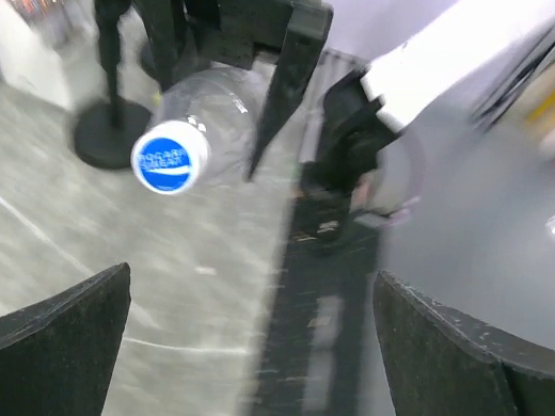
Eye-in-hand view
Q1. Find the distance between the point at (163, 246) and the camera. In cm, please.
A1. I'd say 44.4 cm.

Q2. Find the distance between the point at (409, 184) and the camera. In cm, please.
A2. I'd say 59.2 cm.

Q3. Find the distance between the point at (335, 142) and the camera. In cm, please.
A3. I'd say 46.2 cm.

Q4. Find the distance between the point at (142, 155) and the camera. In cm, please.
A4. I'd say 18.0 cm.

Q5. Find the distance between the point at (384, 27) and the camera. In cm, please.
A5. I'd say 69.2 cm.

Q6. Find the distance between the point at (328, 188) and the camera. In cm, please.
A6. I'd say 53.4 cm.

